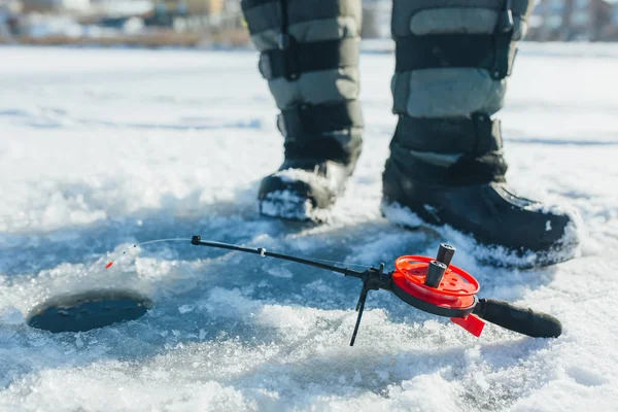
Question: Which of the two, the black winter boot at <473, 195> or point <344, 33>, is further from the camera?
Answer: point <344, 33>

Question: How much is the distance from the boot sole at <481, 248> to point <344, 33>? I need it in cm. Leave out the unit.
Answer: 45.6

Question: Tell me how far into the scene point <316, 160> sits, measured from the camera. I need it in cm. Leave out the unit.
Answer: 130.9

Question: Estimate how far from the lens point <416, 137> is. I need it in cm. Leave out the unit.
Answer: 114.2

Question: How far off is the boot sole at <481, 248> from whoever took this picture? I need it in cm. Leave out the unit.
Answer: 105.4

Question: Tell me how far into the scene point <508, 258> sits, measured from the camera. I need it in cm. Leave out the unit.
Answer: 103.1

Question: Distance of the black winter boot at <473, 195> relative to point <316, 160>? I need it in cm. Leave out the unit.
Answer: 32.1

